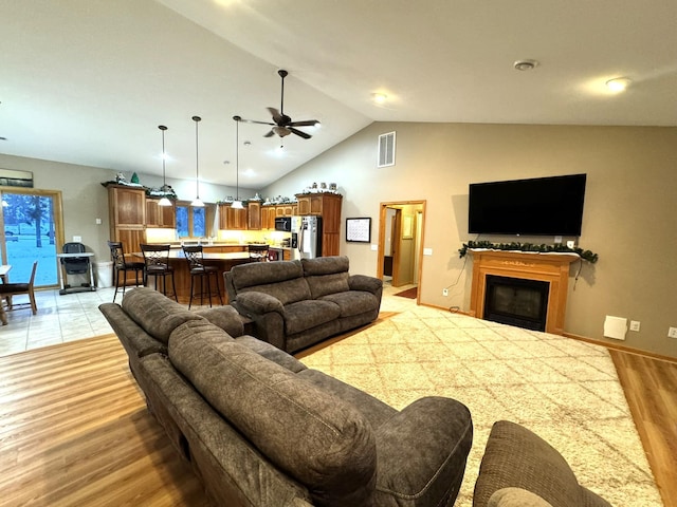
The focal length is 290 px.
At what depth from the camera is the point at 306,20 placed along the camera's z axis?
2.80 meters

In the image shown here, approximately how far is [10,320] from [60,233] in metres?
2.87

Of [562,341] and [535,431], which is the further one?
[562,341]

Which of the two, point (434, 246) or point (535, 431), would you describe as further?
point (434, 246)

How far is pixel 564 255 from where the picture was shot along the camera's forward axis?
3896 mm

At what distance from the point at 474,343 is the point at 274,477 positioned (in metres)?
3.51

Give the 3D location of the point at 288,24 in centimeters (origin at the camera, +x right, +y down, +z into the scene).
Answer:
(-51, -235, 293)

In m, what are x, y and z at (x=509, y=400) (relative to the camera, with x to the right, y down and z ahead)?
(1.46, 1.26, 2.44)

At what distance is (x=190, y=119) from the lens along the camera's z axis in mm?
5109

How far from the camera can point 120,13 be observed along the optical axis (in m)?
2.96

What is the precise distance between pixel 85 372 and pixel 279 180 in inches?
284

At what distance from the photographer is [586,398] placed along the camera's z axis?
251cm

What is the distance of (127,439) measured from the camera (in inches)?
74.9

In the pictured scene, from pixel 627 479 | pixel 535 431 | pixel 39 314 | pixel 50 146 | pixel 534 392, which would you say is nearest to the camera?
pixel 627 479

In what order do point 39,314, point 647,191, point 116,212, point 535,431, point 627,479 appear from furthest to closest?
point 116,212 > point 39,314 > point 647,191 > point 535,431 > point 627,479

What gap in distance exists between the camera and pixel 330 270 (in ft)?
13.9

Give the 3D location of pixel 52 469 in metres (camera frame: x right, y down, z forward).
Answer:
(-1.67, 1.26, 1.67)

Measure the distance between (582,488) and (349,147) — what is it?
6.64 meters

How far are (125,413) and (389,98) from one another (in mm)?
4777

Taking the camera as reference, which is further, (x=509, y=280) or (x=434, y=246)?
(x=434, y=246)

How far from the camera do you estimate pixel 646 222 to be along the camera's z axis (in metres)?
3.49

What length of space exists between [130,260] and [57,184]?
6.85 ft

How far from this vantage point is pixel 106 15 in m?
2.95
